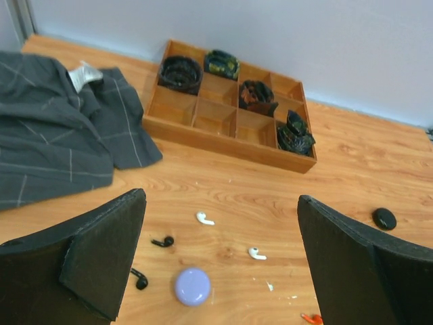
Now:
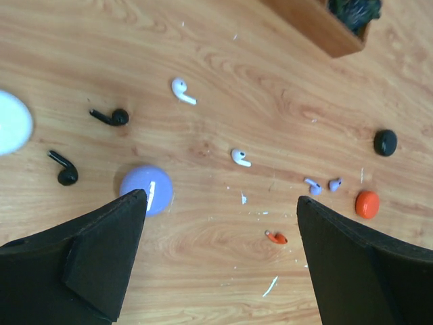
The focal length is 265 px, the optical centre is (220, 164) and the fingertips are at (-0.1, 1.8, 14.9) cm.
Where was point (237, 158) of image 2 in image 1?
[253, 254]
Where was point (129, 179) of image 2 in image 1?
[179, 279]
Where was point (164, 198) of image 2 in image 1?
[205, 288]
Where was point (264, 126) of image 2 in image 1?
[267, 229]
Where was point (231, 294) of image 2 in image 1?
out of view
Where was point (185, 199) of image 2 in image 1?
[223, 292]
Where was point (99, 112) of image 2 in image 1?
[156, 240]
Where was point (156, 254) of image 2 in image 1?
out of view
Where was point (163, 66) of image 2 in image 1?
[189, 207]
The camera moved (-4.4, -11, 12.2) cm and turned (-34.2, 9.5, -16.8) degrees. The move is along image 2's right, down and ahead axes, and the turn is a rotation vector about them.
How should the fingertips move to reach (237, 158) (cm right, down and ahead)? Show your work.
Same point in image 1: (253, 254)
Lens distortion: small
Without the rotation = (253, 254) rotated by (34.2, -9.5, 16.8) degrees = (205, 92)
Disparity in y = 92 - 158 = -66 px
Pixels from centre = 92 - 164 = -72 px
Depth = (focal length * move down - pixels from centre * move ahead) / disparity = (265 * (-11) - (-72) * 12.2) / (-66) = (-2915 - (-878.4)) / (-66) = -2036.6 / (-66) = 30.9 cm
Right of the camera = (x - centre x) * depth / focal length = (237 - 220) * 30.9 / 265 = 2.0 cm
Down from the camera = (y - centre y) * depth / focal length = (158 - 164) * 30.9 / 265 = -0.7 cm
From the fingertips = (right, down, depth) - fingertips = (2.0, -0.7, 30.9) - (-0.1, 1.8, 14.9) = (2.1, -2.5, 16.0) cm
Would the fingertips close on that exact spot? no
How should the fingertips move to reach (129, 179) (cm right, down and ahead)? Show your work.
Same point in image 1: (179, 279)
Lens distortion: small
Without the rotation = (179, 279) rotated by (34.2, -9.5, 16.8) degrees = (127, 94)
Disparity in y = 94 - 179 = -85 px
Pixels from centre = 94 - 164 = -70 px
Depth = (focal length * move down - pixels from centre * move ahead) / disparity = (265 * (-11) - (-70) * 12.2) / (-85) = (-2915 - (-854)) / (-85) = -2061 / (-85) = 24.2 cm
Right of the camera = (x - centre x) * depth / focal length = (129 - 220) * 24.2 / 265 = -8.3 cm
Down from the camera = (y - centre y) * depth / focal length = (179 - 164) * 24.2 / 265 = 1.4 cm
From the fingertips = (right, down, depth) - fingertips = (-8.3, 1.4, 24.2) - (-0.1, 1.8, 14.9) = (-8.2, -0.4, 9.3) cm
Would the fingertips close on that exact spot? no
